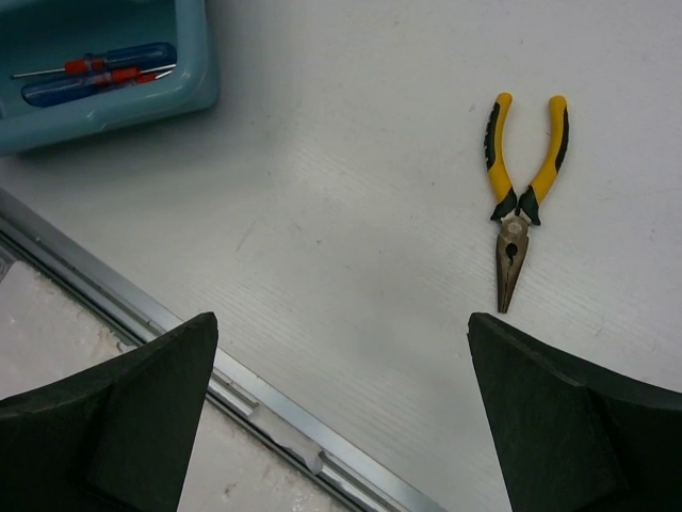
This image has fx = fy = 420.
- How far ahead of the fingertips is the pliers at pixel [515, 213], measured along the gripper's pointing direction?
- about 0.138 m
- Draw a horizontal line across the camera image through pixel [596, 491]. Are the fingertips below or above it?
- above
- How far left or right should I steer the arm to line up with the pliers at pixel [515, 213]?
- 0.123 m right
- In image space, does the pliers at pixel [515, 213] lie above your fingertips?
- yes
